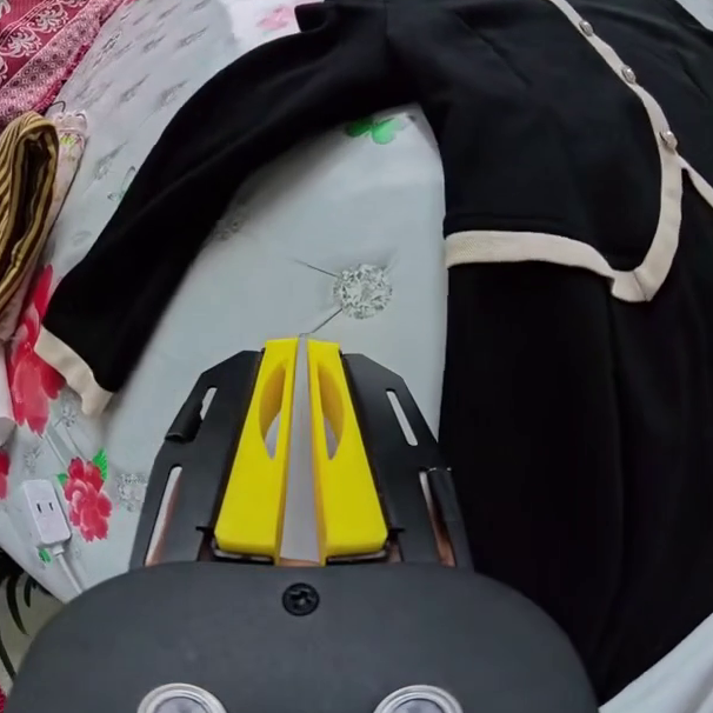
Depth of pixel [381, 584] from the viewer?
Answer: 2.0 inches.
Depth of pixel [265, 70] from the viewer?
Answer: 8.3 inches.
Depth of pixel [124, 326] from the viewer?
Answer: 8.6 inches.
